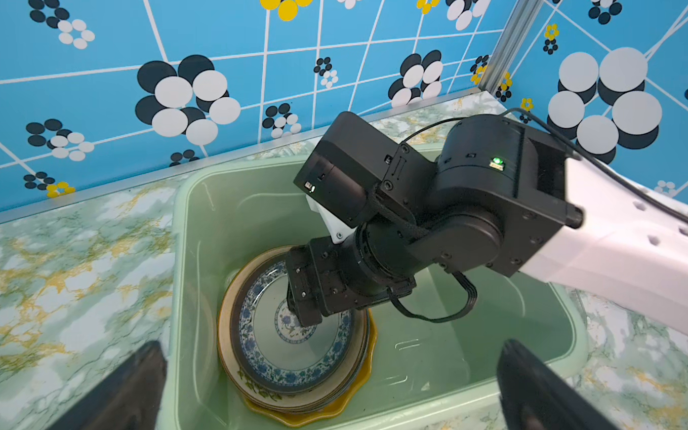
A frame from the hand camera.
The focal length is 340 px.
> Does the camera see pixel (216,103) from a shorter distance than pixel (623,251)?
(A) Yes
(B) No
B
> Quick one: depth of pixel (57,367)?
(A) 41.5 cm
(B) 90.0 cm
(C) 61.1 cm
(D) 132.6 cm
A
> Give me the direct distance from pixel (57,367) to pixel (669,427).
(A) 76.5 cm
(B) 139.9 cm
A
> please estimate depth for pixel (10,59)
(A) 21.9 cm
(B) 37.9 cm
B
> So how far away from us is pixel (675,409) in this picture?
(A) 27.9 cm
(B) 51.2 cm
B
> Estimate depth: pixel (669,427).
(A) 49.8 cm
(B) 108.5 cm
A
> Find the distance between pixel (351,251) and the camera.
(A) 18.9 cm
(B) 30.1 cm
B
